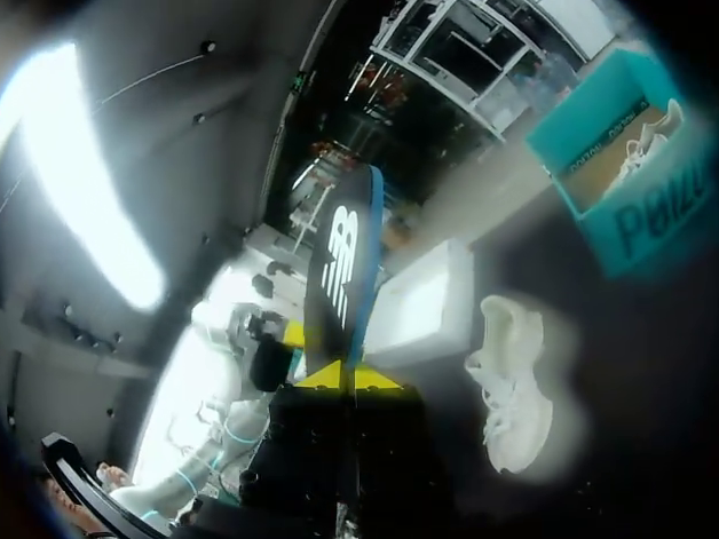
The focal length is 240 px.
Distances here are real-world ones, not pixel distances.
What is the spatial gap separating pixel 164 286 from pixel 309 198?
3.345 m

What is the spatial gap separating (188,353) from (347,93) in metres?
5.669

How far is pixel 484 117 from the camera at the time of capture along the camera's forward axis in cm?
206.4

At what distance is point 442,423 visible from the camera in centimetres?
41.0

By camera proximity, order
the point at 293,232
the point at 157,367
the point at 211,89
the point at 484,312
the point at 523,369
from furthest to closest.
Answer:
the point at 293,232
the point at 157,367
the point at 211,89
the point at 484,312
the point at 523,369

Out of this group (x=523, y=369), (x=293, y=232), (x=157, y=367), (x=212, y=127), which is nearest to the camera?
(x=523, y=369)

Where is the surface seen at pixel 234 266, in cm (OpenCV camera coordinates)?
(-264.1, -8.3, 462.0)

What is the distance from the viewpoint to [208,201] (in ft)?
11.296

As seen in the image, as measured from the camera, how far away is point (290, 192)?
4.984m

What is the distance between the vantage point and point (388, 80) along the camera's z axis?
315.8cm

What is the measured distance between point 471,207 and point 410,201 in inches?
59.95

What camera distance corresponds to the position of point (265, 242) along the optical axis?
5.101 metres

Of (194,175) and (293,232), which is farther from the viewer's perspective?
(293,232)

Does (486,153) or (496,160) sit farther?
(486,153)

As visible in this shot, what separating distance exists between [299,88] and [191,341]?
188.83 inches

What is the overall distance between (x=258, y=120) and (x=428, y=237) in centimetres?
299.0

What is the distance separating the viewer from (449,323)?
47.5 cm

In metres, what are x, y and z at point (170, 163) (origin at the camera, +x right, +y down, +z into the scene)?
(-2.279, -1.317, 2.046)

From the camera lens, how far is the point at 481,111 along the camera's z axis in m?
2.034

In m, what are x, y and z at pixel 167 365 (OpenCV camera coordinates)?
(-3.671, 1.837, 3.279)

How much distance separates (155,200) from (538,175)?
411.6 cm

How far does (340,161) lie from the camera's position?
134.52 inches

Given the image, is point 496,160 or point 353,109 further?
point 353,109
